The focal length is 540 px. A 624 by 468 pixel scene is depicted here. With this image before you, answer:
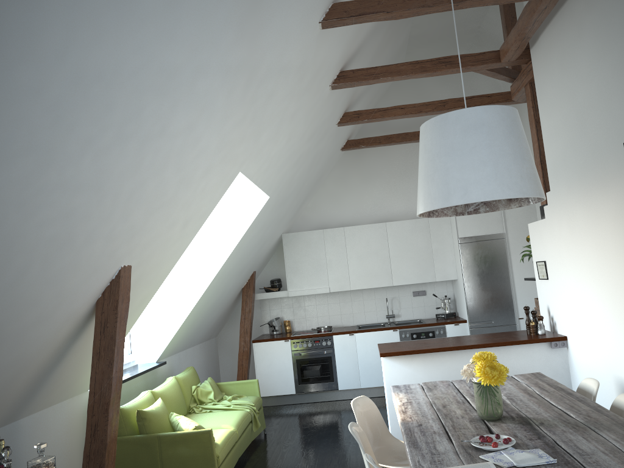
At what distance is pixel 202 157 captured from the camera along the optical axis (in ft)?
11.6

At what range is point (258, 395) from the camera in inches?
240

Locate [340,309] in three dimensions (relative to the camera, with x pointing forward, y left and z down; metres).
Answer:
(8.10, -0.42, 1.14)

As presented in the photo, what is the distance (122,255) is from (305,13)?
1974 mm

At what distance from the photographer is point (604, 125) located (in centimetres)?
372

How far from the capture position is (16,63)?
5.68ft

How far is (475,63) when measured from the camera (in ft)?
16.7

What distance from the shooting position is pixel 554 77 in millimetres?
4477

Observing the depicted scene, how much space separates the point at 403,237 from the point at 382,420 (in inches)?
161

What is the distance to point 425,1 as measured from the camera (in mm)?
3845

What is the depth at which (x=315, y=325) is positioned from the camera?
8.12 meters

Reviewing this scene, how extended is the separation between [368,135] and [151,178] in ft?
18.5

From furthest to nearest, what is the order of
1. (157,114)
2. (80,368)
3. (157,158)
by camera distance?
(80,368)
(157,158)
(157,114)

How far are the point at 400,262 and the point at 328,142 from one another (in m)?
2.03

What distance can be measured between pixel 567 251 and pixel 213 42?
346 centimetres

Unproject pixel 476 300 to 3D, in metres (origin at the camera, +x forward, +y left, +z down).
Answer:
(7.18, -2.19, 0.88)

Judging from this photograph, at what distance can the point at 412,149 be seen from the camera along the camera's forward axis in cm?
819

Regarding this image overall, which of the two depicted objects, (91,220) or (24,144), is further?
(91,220)

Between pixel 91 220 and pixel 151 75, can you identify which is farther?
pixel 91 220

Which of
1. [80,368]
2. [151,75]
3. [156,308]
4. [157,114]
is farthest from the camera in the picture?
[156,308]

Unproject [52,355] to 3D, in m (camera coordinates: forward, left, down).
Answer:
(3.34, 1.60, 0.75)

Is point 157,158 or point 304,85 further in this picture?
point 304,85

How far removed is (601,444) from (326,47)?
340 cm
